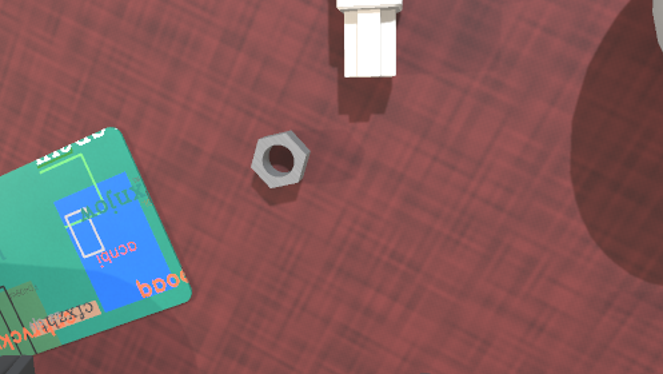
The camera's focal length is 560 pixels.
- Along the viewing direction, how far away is the plug at (x=370, y=3)?
a) 268 millimetres
b) 123 millimetres
c) 57 millimetres
- b
- Say the depth of the card at (x=46, y=254).
a) 163 millimetres
b) 85 millimetres
- a
- Find the depth of the nut at (x=268, y=170).
a) 145 millimetres
b) 433 millimetres
c) 84 millimetres
d) 250 millimetres
- a
- Does the point at (x=379, y=11) fall at a range of less than 70 millimetres from the camera?
a) Yes
b) No
- b
- what depth is the point at (x=488, y=279) at
a) 323 millimetres
b) 709 millimetres
c) 148 millimetres
d) 67 millimetres
- c
- I'd like the distance from the camera to the point at (x=83, y=322).
a) 76 millimetres
b) 166 millimetres
c) 365 millimetres
- b
